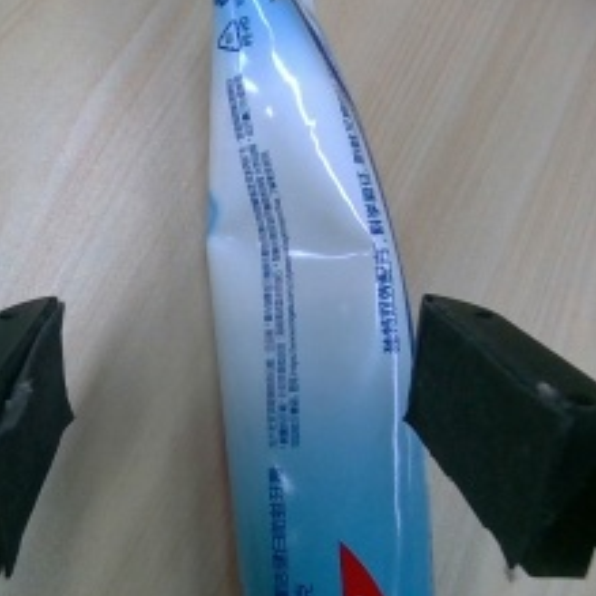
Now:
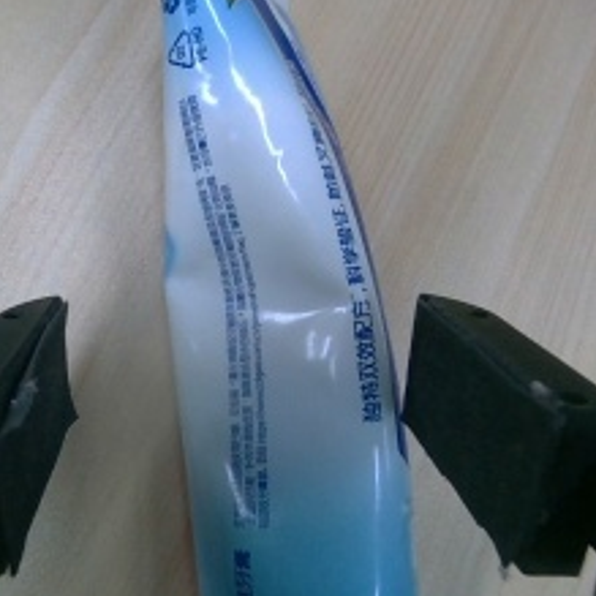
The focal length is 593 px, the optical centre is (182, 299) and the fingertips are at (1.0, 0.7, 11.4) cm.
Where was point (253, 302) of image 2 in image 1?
[286, 254]
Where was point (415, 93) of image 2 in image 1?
[426, 90]
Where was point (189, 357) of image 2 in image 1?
[227, 306]
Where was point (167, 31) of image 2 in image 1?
[216, 21]
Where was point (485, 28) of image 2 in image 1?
[489, 35]
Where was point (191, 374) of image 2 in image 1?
[230, 321]
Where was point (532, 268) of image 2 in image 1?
[531, 246]
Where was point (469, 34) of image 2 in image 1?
[474, 40]
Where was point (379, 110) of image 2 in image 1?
[394, 104]
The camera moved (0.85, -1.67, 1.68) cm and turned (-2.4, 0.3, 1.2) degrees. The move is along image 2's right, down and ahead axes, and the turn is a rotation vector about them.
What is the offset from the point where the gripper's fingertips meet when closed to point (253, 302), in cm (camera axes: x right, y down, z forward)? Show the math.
Same point in image 1: (286, 254)
Lens distortion: small
With the camera's turn undone = (286, 254) rotated by (2.4, -0.3, -1.2) degrees = (282, 227)
Parallax in y = 227 - 302 = -75 px
Pixels from centre = 227 - 299 = -72 px
Depth = (focal length × move down - pixels from centre × move ahead) / parallax = (593 × (-1.67) - (-72) × 1.68) / (-75) = (-990.31 - (-120.96)) / (-75) = -869.35 / (-75) = 11.6 cm
Right of the camera = (x - centre x) × depth / focal length = (253 - 182) × 11.6 / 593 = 1.4 cm
Down from the camera = (y - centre y) × depth / focal length = (302 - 299) × 11.6 / 593 = 0.1 cm
Offset = (right, down, depth) - fingertips = (1.4, 0.1, 11.6) - (1.0, 0.7, 11.4) = (0.4, -0.6, 0.2) cm
Would the fingertips close on that exact spot? yes
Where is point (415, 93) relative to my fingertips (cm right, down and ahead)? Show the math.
Same point in image 1: (426, 90)
Lens distortion: small
With the camera's turn undone = (426, 90) rotated by (2.4, -0.3, -1.2) degrees = (422, 57)
Parallax in y = 57 - 93 = -36 px
Pixels from centre = 57 - 299 = -242 px
Depth = (focal length × move down - pixels from centre × move ahead) / parallax = (593 × (-1.67) - (-242) × 1.68) / (-36) = (-990.31 - (-406.56)) / (-36) = -583.75 / (-36) = 16.2 cm
Right of the camera = (x - centre x) × depth / focal length = (415 - 182) × 16.2 / 593 = 6.4 cm
Down from the camera = (y - centre y) × depth / focal length = (93 - 299) × 16.2 / 593 = -5.6 cm
Offset = (right, down, depth) - fingertips = (6.4, -5.6, 16.2) - (1.0, 0.7, 11.4) = (5.4, -6.3, 4.8) cm
Would the fingertips close on that exact spot? no
